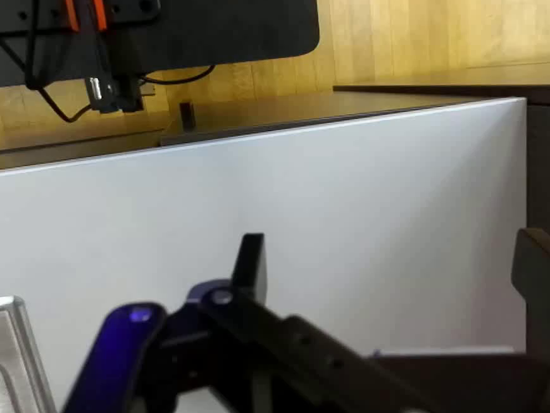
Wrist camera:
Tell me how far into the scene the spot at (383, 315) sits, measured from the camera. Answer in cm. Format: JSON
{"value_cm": 50.3}
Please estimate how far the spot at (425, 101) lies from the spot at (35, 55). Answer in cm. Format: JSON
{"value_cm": 39.9}
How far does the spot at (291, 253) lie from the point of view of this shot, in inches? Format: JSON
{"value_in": 18.4}
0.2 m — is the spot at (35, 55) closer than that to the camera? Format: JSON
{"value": false}
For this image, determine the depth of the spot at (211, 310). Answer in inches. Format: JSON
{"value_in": 4.3}
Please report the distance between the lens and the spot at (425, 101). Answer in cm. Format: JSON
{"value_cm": 52.4}
